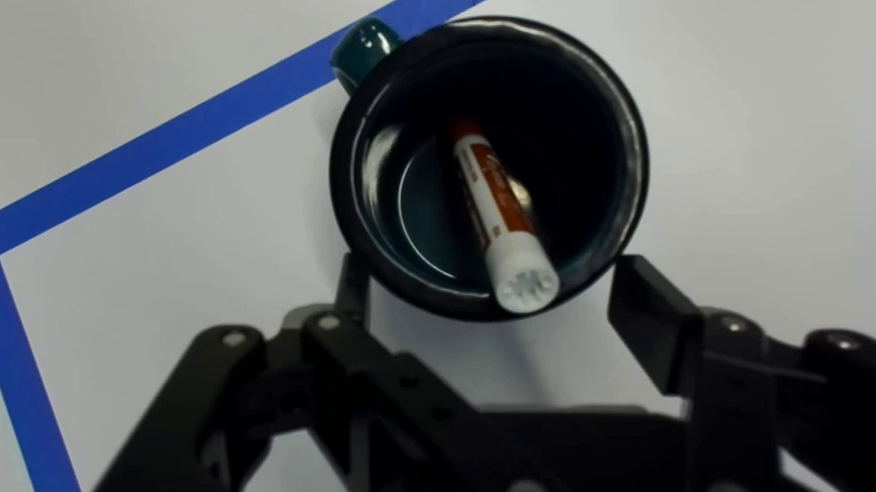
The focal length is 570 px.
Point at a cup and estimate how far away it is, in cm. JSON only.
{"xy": [495, 70], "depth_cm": 20.4}
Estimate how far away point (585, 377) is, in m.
0.256
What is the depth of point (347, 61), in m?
0.217
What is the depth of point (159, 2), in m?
0.312
